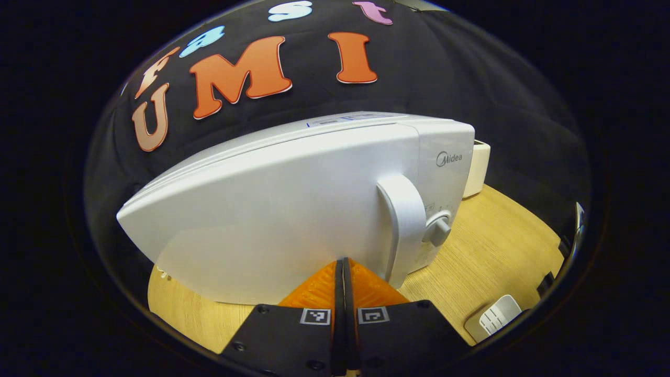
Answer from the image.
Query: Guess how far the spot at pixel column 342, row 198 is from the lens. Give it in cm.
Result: 11.3 cm
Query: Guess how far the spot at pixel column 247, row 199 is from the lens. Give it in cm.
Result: 9.4 cm
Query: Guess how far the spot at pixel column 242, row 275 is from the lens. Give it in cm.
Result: 13.7 cm
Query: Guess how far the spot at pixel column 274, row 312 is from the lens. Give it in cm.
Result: 5.6 cm
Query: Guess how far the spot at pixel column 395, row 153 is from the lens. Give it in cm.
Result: 10.7 cm
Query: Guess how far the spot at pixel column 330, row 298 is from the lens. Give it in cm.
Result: 8.0 cm
